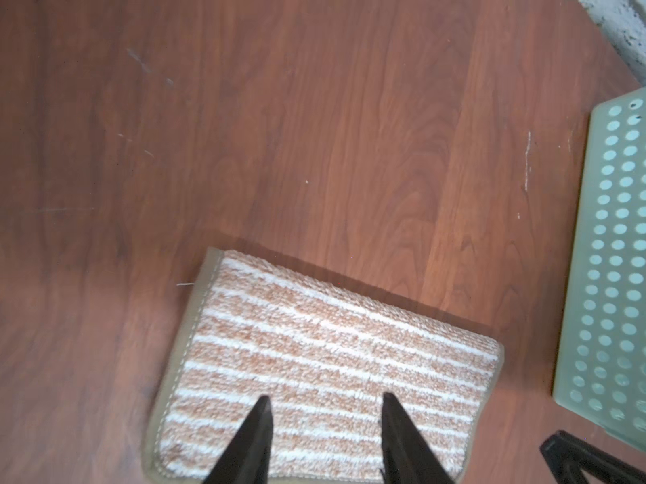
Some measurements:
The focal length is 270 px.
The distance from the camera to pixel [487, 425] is 24.3 cm.
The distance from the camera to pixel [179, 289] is 14.5 cm.
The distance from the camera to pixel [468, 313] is 22.9 cm.
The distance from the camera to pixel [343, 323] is 18.0 cm.
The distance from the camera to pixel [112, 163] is 13.3 cm.
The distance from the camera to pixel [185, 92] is 14.4 cm.
